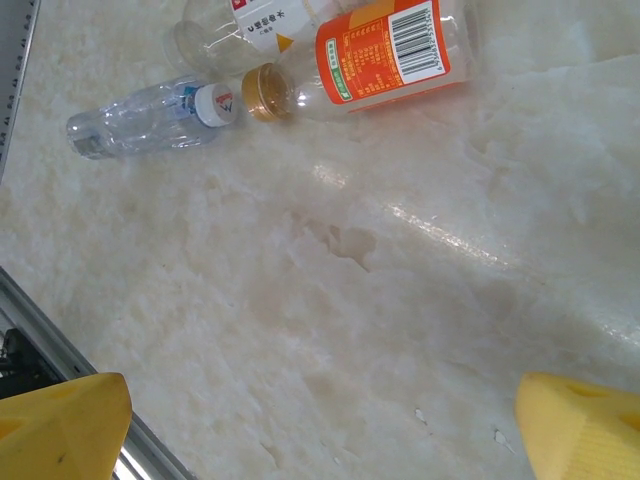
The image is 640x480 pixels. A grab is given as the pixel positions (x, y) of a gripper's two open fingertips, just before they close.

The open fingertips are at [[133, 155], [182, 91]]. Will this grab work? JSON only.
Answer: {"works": false, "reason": "too_narrow"}

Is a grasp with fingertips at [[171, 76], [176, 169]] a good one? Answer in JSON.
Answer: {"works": true}

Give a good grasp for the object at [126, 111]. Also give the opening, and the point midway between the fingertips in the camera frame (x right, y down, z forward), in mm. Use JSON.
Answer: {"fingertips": [[155, 170], [158, 79]], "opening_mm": 84, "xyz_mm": [-153, -111, 365]}

